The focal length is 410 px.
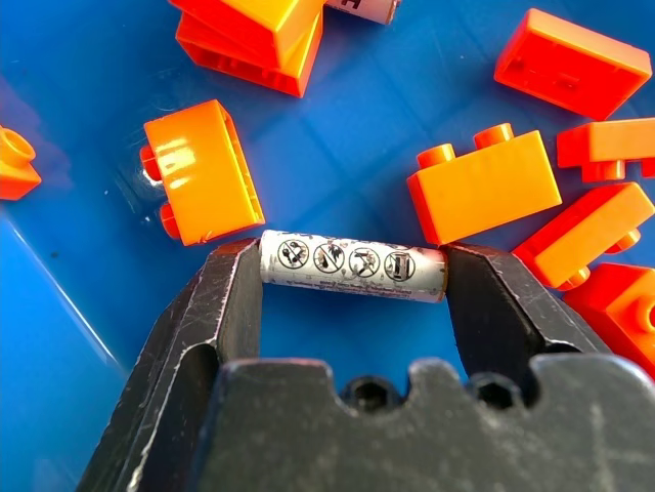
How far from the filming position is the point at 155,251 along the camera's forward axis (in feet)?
0.383

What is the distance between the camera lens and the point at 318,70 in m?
0.118

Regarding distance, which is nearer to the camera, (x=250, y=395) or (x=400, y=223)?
(x=250, y=395)

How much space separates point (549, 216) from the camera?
117 millimetres

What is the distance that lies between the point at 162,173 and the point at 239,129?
2.9 cm

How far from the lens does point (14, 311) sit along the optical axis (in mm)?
103

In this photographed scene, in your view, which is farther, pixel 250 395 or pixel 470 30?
pixel 470 30

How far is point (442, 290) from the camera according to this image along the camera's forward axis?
0.337 feet

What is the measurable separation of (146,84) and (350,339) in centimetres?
9.5

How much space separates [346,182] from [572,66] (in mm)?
65

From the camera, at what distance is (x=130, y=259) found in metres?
0.116

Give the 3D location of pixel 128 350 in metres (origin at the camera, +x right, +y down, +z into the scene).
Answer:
(-0.055, 0.030, 0.115)

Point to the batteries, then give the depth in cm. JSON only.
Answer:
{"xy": [353, 264], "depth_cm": 10.2}

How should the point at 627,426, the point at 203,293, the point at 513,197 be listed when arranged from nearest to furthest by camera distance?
the point at 627,426 < the point at 203,293 < the point at 513,197

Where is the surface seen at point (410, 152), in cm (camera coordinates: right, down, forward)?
(2.6, -2.7, 11.9)

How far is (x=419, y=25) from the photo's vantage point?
0.119 m

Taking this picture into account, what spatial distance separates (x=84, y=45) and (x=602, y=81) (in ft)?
0.472

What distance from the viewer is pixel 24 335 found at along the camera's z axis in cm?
10.3
